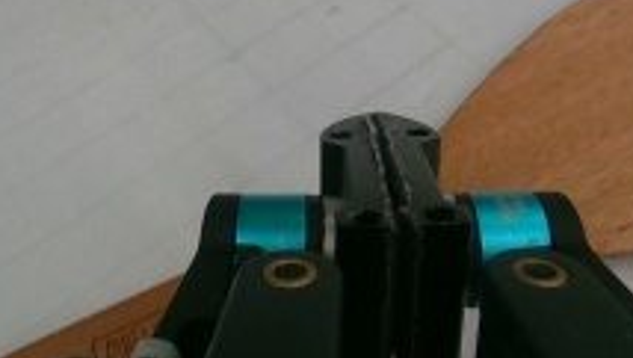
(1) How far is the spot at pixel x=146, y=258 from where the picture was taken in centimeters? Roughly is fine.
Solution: 15 cm
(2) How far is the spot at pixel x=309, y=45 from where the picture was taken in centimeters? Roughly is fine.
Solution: 18 cm
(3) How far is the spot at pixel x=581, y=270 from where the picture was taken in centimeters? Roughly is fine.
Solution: 7 cm
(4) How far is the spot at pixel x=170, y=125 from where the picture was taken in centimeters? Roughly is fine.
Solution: 17 cm
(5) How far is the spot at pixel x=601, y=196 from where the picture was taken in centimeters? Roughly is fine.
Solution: 14 cm
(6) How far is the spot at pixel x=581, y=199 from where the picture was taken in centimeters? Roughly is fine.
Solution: 14 cm
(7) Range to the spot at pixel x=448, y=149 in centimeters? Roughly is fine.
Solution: 15 cm
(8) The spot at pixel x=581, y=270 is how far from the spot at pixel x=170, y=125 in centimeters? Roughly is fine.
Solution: 13 cm
